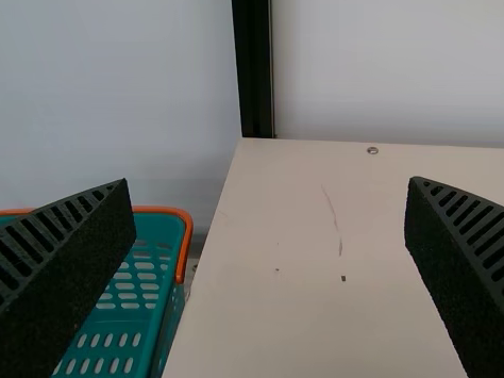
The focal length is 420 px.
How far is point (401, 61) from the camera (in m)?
0.51
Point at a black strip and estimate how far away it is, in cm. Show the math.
Position in the image: (254, 7)
Opposite edges: (235, 37), (270, 36)
Apparent size = √((270 − 235)² + (37 − 36)²) = 35 px
Actual size ≈ 3.9 cm
Distance from the camera = focal length × actual size / apparent size = 420 × 3.9 / 35 = 46.8 cm
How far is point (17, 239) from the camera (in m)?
0.09
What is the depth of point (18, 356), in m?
0.08
